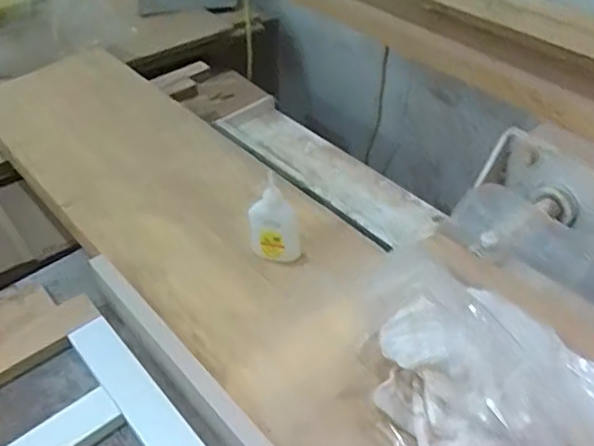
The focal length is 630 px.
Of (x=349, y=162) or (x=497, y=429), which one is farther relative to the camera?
(x=349, y=162)

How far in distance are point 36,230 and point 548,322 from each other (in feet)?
2.086

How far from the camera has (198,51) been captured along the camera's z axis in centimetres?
110.0

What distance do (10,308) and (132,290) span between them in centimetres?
13.0

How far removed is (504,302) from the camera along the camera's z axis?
0.521 meters

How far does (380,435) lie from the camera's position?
45.5cm

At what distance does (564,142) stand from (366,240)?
9.99 inches

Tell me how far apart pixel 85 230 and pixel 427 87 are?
0.637 metres

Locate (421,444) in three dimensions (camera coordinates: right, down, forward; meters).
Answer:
(0.084, 0.150, 0.430)

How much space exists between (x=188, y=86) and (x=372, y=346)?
2.045 ft

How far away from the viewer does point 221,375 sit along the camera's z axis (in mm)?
506

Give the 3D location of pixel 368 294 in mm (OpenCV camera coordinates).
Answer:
(60, 60, 534)

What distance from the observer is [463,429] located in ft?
1.379

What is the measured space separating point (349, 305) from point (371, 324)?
0.032 meters

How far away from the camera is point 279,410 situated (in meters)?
0.484

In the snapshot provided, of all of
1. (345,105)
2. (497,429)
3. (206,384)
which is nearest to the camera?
(497,429)

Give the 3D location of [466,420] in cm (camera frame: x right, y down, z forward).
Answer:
(11.2, 13.1, 42.1)

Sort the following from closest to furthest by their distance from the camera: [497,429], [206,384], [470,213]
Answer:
[497,429] → [206,384] → [470,213]

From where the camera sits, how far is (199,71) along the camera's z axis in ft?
3.280

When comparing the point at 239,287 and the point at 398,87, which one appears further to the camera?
the point at 398,87

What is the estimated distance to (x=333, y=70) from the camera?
1255 mm

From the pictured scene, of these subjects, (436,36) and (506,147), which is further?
(436,36)

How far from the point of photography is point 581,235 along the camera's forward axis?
1.998 feet
